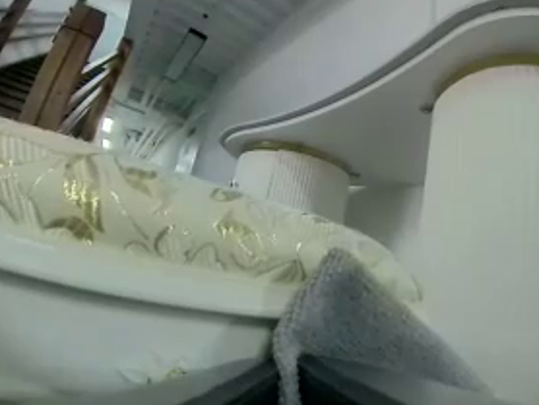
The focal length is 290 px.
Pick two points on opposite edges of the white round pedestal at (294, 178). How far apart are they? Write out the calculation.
True size ≈ 36.2 cm
Edges: (239, 161), (348, 195)
Size in the image = sqrt((348 - 239)^2 + (195 - 161)^2) = 114 px
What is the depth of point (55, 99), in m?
0.996
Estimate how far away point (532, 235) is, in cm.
26.7
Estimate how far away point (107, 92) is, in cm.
277.8
